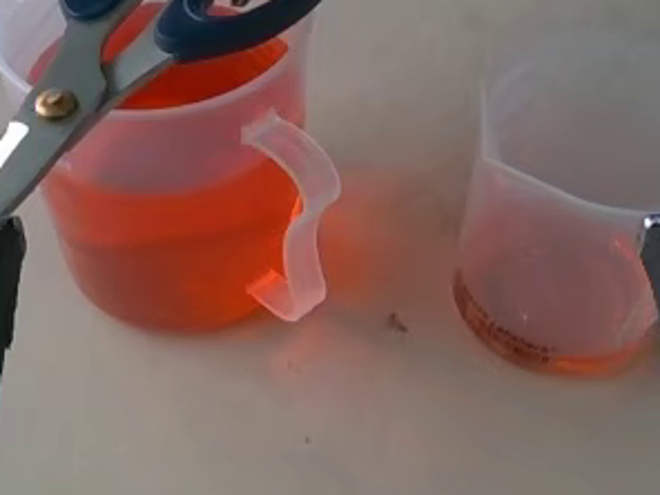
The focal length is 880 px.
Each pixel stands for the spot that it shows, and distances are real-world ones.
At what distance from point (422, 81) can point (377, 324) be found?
118mm

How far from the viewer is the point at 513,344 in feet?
0.88

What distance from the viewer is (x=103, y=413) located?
25.8cm

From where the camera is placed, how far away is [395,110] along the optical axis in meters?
0.34

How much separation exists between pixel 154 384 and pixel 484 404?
9.7 cm

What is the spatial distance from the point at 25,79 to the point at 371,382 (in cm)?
13.2

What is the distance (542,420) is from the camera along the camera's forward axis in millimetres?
263

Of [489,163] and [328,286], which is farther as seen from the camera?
[328,286]

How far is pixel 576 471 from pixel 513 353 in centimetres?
3.8

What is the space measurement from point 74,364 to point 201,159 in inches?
3.56

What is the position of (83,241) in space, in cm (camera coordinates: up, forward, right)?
(0.2, 25.3, -7.2)

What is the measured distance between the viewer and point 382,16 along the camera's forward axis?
1.248 ft

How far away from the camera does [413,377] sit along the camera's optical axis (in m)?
0.27

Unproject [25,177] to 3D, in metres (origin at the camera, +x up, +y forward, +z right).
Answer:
(0.015, 0.181, -0.064)

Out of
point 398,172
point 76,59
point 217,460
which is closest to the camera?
point 76,59

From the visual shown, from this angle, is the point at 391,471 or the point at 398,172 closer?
the point at 391,471

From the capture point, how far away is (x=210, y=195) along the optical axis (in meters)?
0.23

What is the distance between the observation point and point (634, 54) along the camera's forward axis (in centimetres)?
25.3

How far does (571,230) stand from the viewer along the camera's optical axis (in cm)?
22.6

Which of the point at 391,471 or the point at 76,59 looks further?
the point at 391,471

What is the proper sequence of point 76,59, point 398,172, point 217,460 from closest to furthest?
point 76,59 < point 217,460 < point 398,172

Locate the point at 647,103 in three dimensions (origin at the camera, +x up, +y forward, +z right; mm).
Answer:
(42, 260, 91)

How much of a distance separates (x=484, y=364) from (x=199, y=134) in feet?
0.39
